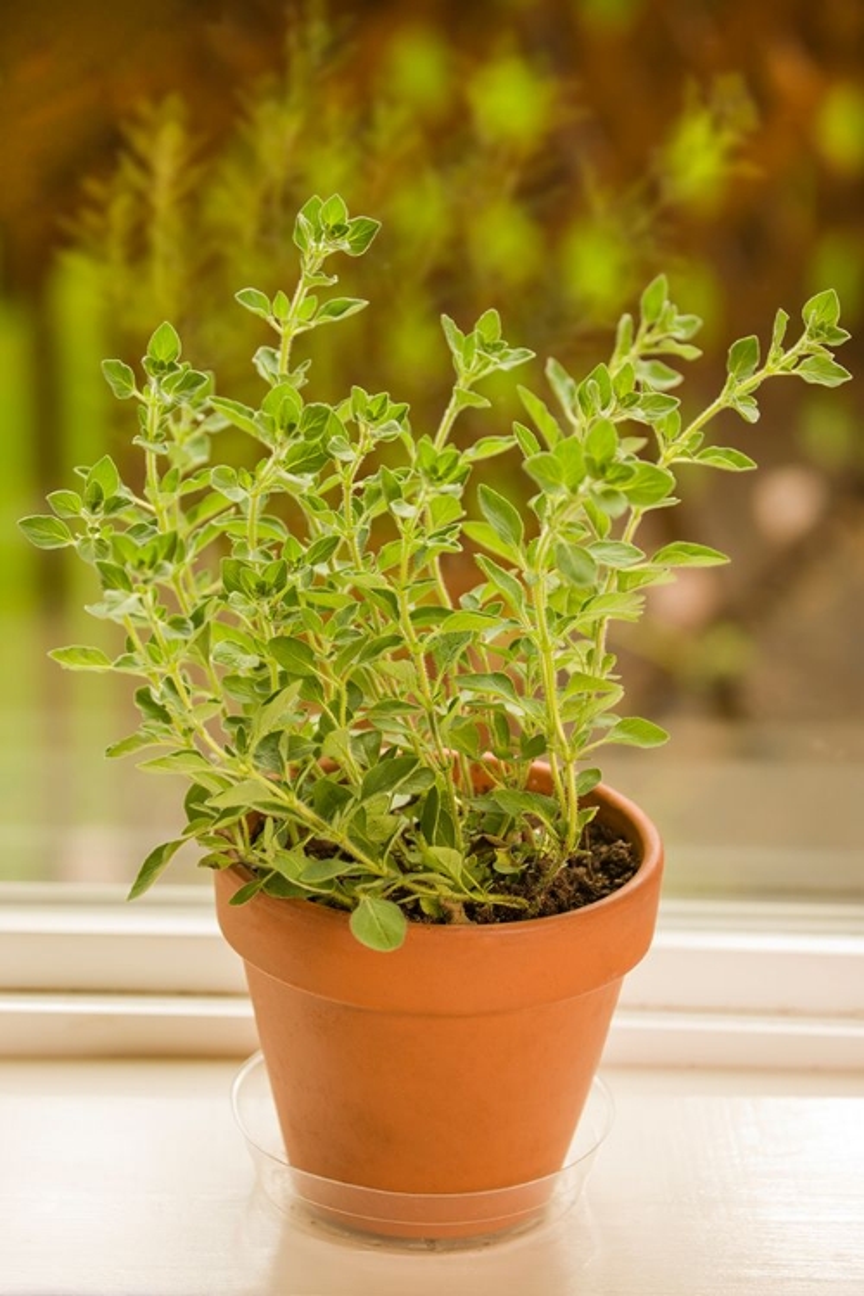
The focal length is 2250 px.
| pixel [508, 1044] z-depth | 636 mm |
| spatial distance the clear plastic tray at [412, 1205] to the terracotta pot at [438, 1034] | 61 mm |
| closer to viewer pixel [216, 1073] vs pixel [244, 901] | pixel [244, 901] |
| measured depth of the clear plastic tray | 657 mm |
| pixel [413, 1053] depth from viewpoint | 633 mm |
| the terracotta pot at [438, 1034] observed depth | 630 mm |
